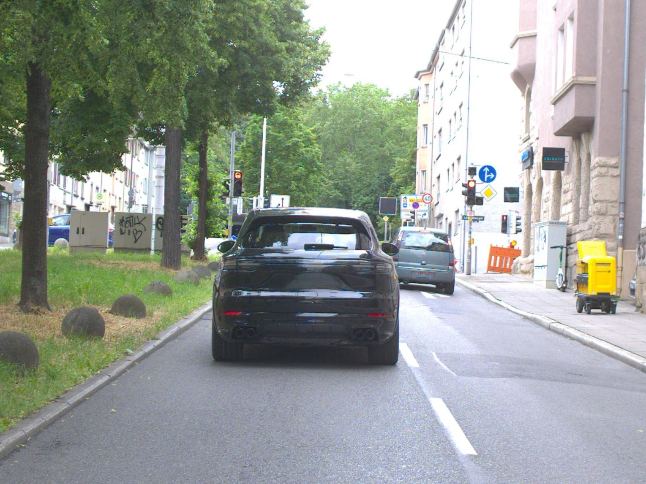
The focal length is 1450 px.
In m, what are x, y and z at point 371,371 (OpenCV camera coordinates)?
(0.49, 1.31, 14.69)

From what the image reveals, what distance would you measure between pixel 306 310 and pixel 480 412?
2854mm

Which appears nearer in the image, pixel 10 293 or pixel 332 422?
pixel 332 422

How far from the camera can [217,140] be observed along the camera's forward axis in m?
41.2

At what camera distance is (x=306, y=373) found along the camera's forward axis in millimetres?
14393

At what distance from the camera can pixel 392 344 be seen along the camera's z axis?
1477 cm

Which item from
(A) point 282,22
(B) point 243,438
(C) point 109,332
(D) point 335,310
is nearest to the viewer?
(B) point 243,438

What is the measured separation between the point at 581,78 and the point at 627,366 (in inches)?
770

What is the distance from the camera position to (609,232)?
34.6 m

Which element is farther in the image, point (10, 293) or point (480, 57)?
point (480, 57)

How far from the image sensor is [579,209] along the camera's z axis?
39359 millimetres

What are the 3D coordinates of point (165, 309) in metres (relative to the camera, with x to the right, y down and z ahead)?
(-2.30, 0.98, 21.20)

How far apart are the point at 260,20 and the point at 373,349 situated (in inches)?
732

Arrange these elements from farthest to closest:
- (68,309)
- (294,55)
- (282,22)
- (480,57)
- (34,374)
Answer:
(480,57) → (282,22) → (294,55) → (68,309) → (34,374)

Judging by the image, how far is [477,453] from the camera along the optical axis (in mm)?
9759

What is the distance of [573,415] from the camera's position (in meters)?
12.6

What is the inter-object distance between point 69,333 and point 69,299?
3.71 meters

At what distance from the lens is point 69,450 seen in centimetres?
943

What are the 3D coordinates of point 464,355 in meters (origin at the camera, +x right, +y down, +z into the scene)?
(1.73, 1.37, 17.63)

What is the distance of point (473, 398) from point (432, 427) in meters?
2.28

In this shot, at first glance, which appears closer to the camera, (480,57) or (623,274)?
(623,274)

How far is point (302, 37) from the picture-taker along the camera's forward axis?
34971 millimetres

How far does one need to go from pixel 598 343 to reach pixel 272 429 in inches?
469
